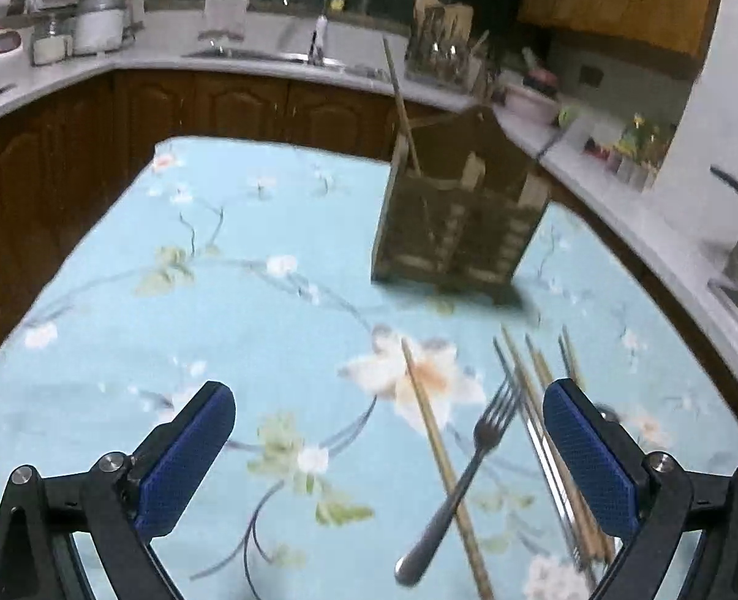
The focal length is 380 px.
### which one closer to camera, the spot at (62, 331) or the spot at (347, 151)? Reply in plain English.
Looks like the spot at (62, 331).

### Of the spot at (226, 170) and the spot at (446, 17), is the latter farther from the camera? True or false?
true

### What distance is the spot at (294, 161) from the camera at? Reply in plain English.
Depth: 56.0 centimeters.

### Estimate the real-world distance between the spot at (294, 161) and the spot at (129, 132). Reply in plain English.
107.0 centimeters

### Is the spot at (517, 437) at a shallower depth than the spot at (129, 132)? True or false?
true

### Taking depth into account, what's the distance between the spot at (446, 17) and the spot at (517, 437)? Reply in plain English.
~166.1 centimeters

